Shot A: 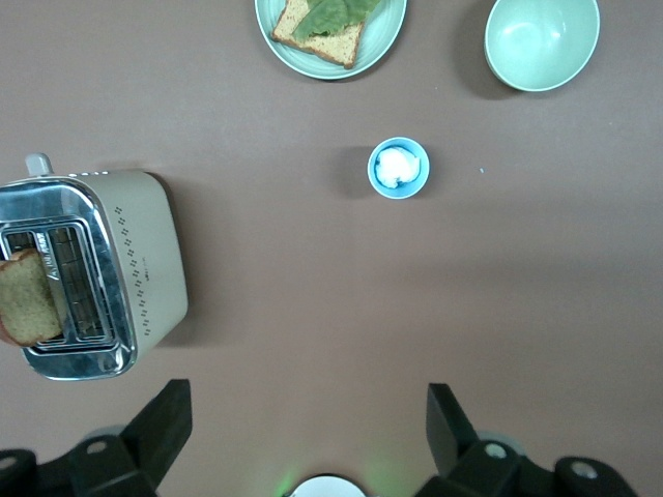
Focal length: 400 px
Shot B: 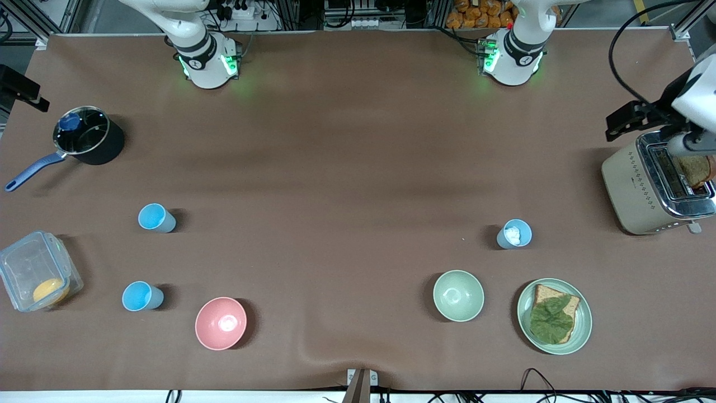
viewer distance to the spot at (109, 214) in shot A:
18.2 inches.
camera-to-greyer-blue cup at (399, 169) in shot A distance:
21.3 inches.
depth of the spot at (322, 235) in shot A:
24.4 inches.
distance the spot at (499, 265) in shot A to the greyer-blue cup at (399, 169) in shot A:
8.9 inches.
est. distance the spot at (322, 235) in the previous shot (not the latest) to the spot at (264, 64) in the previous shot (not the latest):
10.2 inches.
